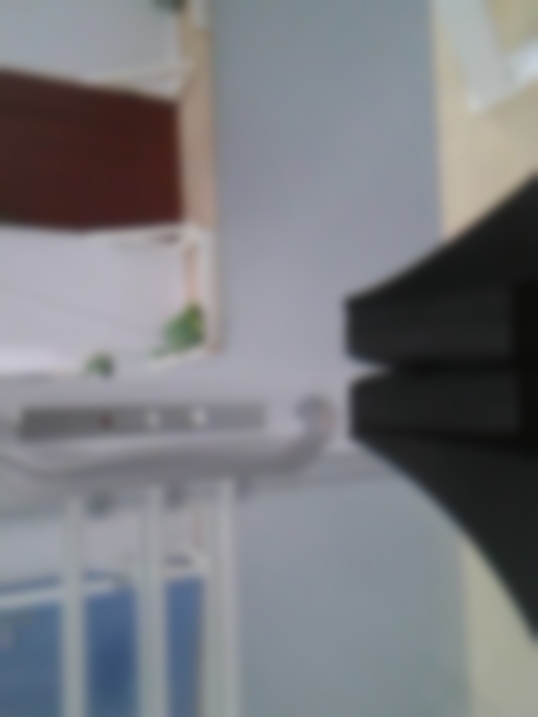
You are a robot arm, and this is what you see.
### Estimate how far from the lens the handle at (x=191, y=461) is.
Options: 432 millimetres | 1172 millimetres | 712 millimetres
432 millimetres

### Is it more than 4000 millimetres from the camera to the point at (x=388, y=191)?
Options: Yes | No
No

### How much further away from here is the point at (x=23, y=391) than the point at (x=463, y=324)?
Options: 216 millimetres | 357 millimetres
357 millimetres

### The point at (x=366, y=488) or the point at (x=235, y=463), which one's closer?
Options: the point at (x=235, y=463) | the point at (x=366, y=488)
the point at (x=235, y=463)

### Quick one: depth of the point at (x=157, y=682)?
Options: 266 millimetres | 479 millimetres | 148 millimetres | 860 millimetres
479 millimetres

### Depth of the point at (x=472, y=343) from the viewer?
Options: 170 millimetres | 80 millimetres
80 millimetres

